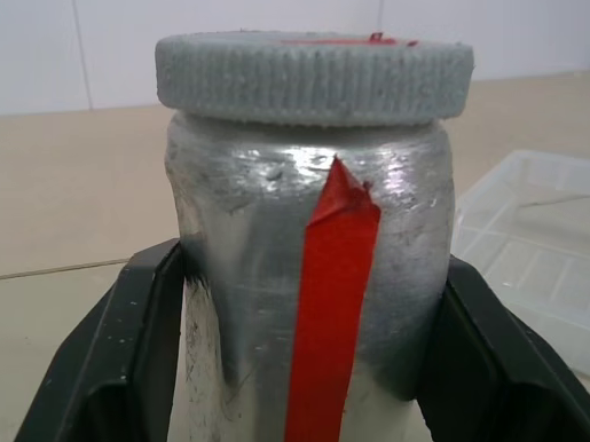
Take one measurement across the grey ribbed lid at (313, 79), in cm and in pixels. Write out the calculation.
Real size ≈ 4.6 cm
Endpoints: (156, 73), (469, 85)
Size in pixels = √((469 - 156)² + (85 - 73)²) = 313 px
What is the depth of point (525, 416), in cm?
6.1
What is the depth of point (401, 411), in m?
0.078
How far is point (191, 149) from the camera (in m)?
0.068
